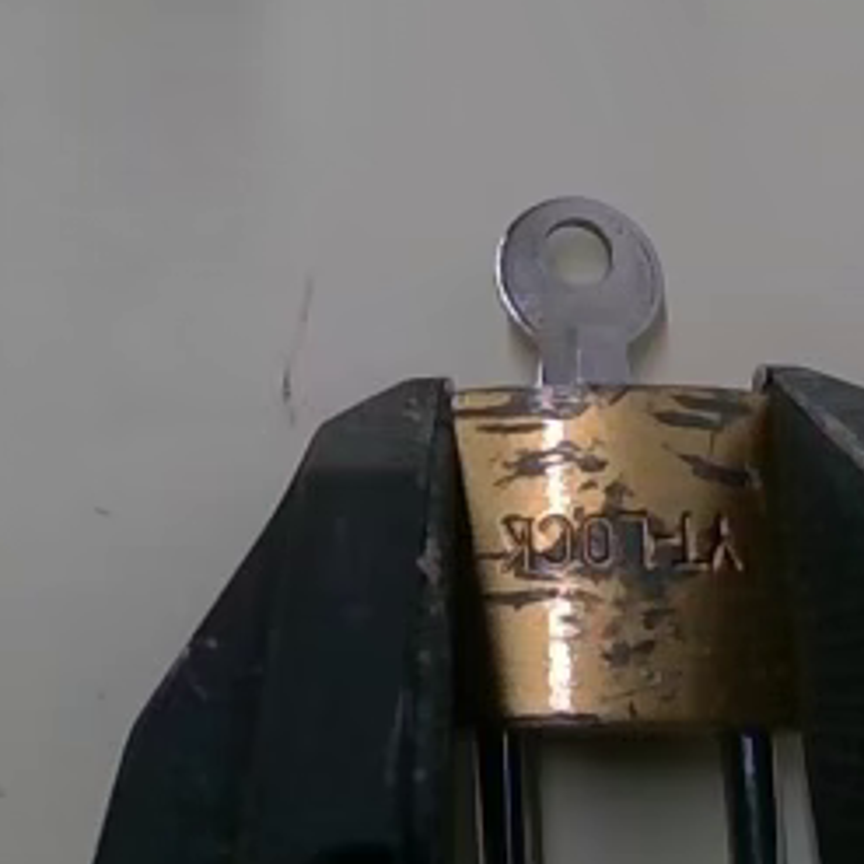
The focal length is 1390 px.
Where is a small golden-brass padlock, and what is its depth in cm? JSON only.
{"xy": [631, 610], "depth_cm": 9.0}
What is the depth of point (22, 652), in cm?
9.8
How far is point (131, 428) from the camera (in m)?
0.10
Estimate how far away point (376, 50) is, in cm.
11.8
